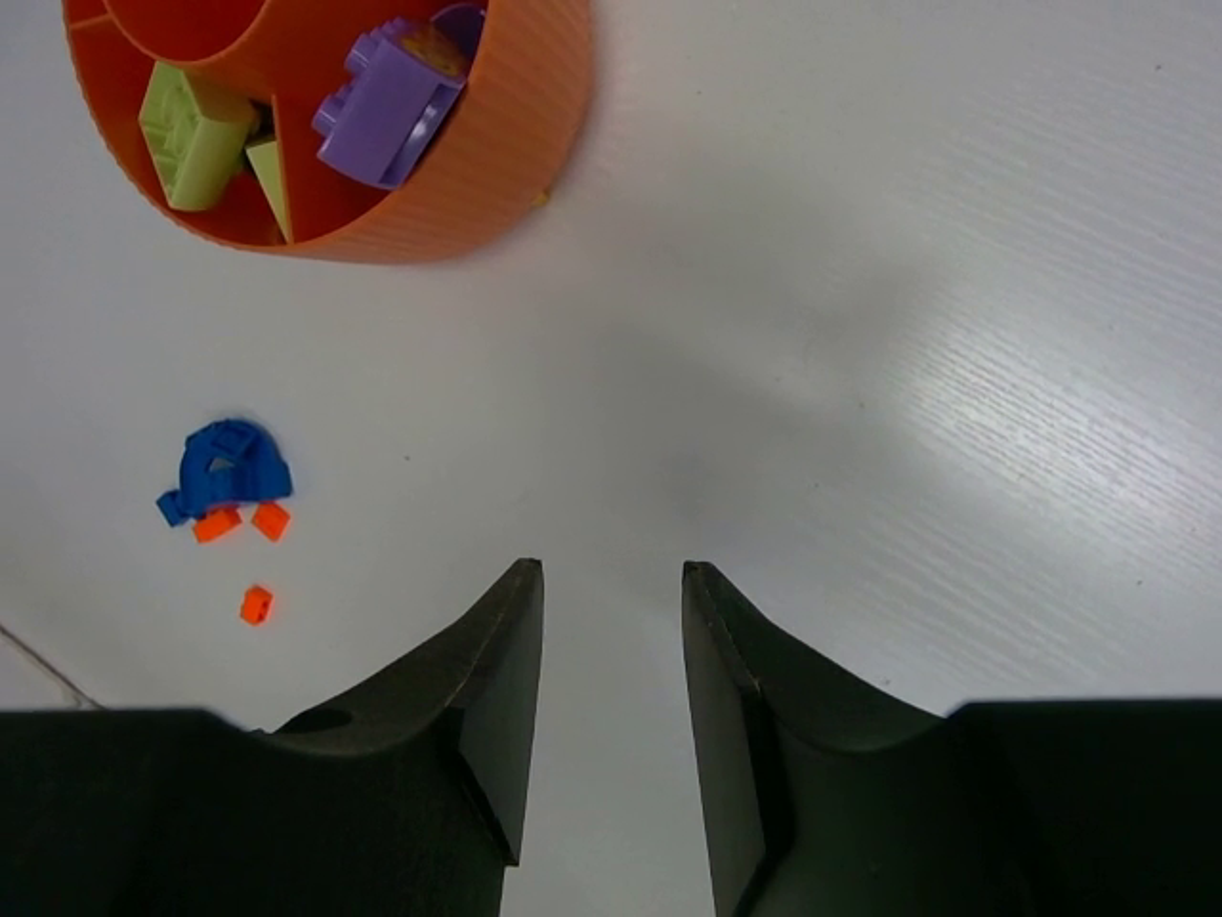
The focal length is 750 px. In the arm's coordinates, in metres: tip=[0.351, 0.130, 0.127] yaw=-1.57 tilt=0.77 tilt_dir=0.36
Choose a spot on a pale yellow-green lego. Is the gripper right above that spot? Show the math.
Pale yellow-green lego: pixel (197, 125)
Going straight down, the gripper lands at: (735, 472)
Error right in the picture ≈ -0.137 m
Error up in the picture ≈ 0.108 m
Picture right, in the arm's axes = (cos(yaw), sin(yaw)) = (cos(-1.57), sin(-1.57)) = (0.001, -1.000)
Picture up, in the arm's axes = (-sin(yaw), cos(yaw)) = (1.000, 0.001)
Move = error right × picture right + error up × picture up = -0.137 × (0.001, -1.000) + 0.108 × (1.000, 0.001) = (0.108, 0.137) m
New position = tip + move = (0.351, 0.130) + (0.108, 0.137) = (0.459, 0.267) m
Length of the move = √(0.108² + 0.137²) = 0.174 m
Lined up (within 0.02 m)? 0.174 ≥ 0.02, so no
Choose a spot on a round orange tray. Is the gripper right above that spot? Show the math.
Round orange tray: pixel (503, 144)
Going straight down, the gripper lands at: (735, 472)
Error right in the picture ≈ -0.056 m
Error up in the picture ≈ 0.103 m
Picture right, in the arm's axes = (cos(yaw), sin(yaw)) = (cos(-1.57), sin(-1.57)) = (0.001, -1.000)
Picture up, in the arm's axes = (-sin(yaw), cos(yaw)) = (1.000, 0.001)
Move = error right × picture right + error up × picture up = -0.056 × (0.001, -1.000) + 0.103 × (1.000, 0.001) = (0.103, 0.056) m
New position = tip + move = (0.351, 0.130) + (0.103, 0.056) = (0.454, 0.186) m
Length of the move = √(0.103² + 0.056²) = 0.117 m
Lined up (within 0.02 m)? 0.117 ≥ 0.02, so no
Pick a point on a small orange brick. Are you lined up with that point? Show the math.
Small orange brick: pixel (222, 520)
Going straight down, the gripper lands at: (735, 472)
Error right in the picture ≈ -0.245 m
Error up in the picture ≈ -0.034 m
Picture right, in the arm's axes = (cos(yaw), sin(yaw)) = (cos(-1.57), sin(-1.57)) = (0.001, -1.000)
Picture up, in the arm's axes = (-sin(yaw), cos(yaw)) = (1.000, 0.001)
Move = error right × picture right + error up × picture up = -0.245 × (0.001, -1.000) + (-0.034) × (1.000, 0.001) = (-0.034, 0.245) m
New position = tip + move = (0.351, 0.130) + (-0.034, 0.245) = (0.317, 0.375) m
Length of the move = √((-0.034)² + 0.245²) = 0.247 m
Lined up (within 0.02 m)? 0.247 ≥ 0.02, so no
